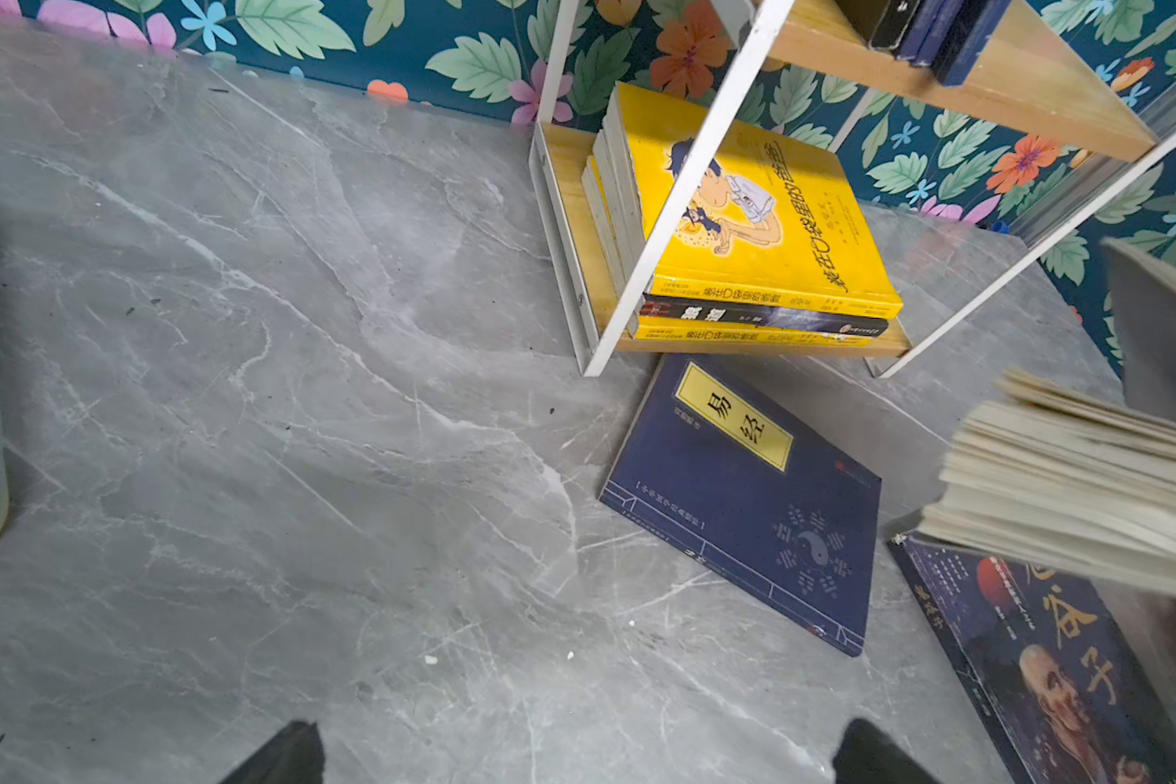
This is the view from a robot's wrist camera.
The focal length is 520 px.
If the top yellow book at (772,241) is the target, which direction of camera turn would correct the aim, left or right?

Right.

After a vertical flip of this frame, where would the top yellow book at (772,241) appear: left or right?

Right.

